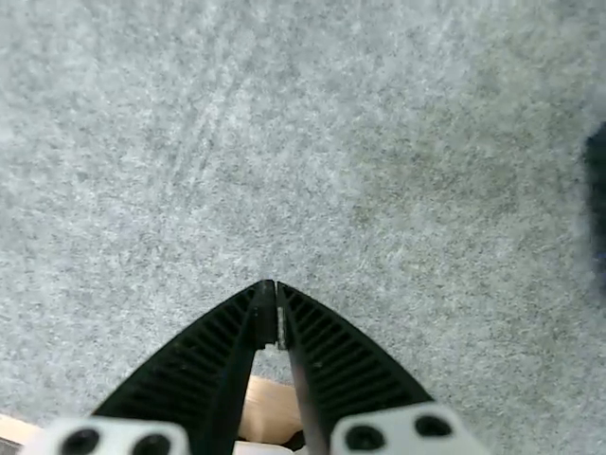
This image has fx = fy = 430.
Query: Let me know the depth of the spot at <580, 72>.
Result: 161 mm
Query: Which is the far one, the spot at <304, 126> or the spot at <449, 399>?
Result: the spot at <449, 399>
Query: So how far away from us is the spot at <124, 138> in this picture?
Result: 171 mm
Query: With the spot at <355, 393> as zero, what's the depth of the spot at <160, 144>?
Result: 86 mm
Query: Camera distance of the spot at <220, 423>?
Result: 87 mm
